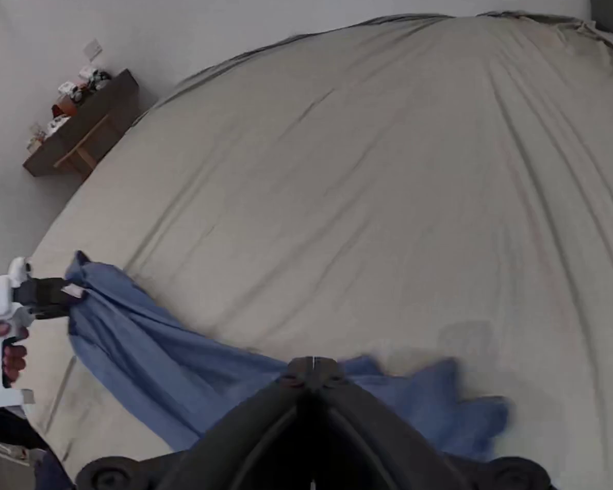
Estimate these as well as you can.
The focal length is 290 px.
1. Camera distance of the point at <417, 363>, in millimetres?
It's roughly 234 millimetres from the lens.
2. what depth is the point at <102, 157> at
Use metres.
Around 1.32 metres.
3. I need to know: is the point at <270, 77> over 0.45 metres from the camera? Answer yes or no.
Yes.
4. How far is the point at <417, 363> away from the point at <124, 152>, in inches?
Just about 45 inches.
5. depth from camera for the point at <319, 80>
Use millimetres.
I'd say 660 millimetres.
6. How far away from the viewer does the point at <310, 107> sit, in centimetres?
Close to 58 centimetres.
